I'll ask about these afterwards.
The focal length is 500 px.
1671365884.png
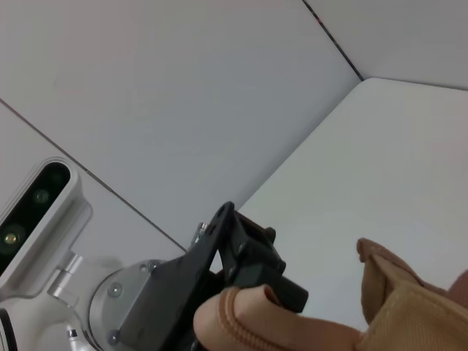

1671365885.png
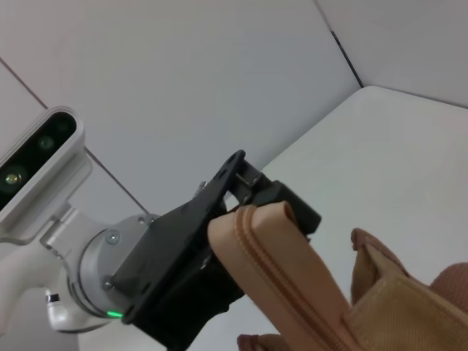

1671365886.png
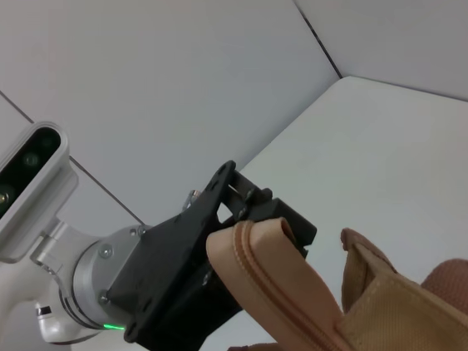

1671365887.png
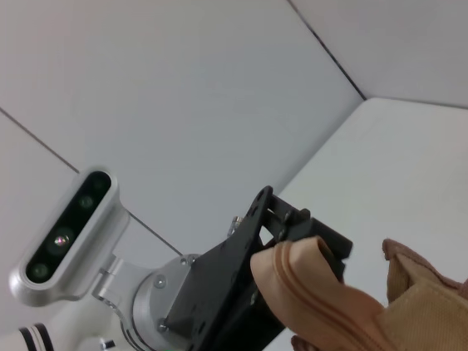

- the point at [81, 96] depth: 71 cm
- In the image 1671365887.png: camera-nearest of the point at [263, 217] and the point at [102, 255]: the point at [263, 217]
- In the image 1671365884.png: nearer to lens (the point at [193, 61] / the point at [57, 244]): the point at [57, 244]
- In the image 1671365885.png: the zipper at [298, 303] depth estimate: 14 cm
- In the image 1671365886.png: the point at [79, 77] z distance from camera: 70 cm
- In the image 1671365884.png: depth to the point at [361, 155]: 66 cm
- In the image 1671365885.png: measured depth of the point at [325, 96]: 82 cm
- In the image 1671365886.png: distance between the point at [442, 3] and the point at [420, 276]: 27 cm
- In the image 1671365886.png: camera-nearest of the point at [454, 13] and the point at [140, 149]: the point at [454, 13]
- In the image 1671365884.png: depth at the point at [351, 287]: 52 cm
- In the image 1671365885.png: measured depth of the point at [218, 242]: 14 cm
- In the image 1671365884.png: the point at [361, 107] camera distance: 74 cm
